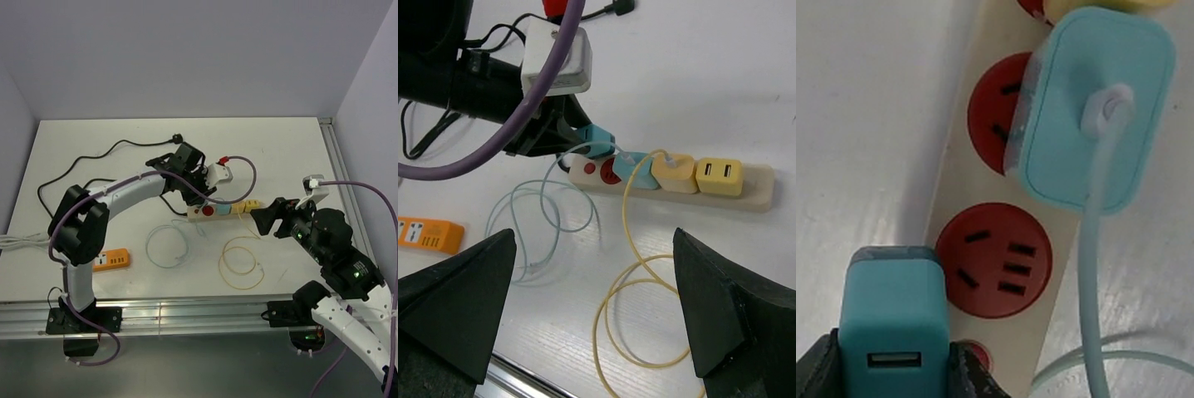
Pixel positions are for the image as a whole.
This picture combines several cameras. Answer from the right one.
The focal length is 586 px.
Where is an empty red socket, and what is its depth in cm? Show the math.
Location: (996, 260)
Opposite edges: (982, 203), (1010, 316)
Apparent span = √((1010 − 982)² + (316 − 203)²) = 116 px
Real span ≈ 3.7 cm
Depth = focal length × real span ÷ apparent span = 586 × 3.7 ÷ 116 = 18.7 cm
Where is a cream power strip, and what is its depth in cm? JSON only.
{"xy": [963, 148], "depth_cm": 17.8}
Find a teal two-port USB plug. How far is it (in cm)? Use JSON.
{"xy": [893, 307], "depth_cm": 13.9}
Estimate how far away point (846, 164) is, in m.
0.211
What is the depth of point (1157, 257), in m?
0.209
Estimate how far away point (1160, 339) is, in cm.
21.5
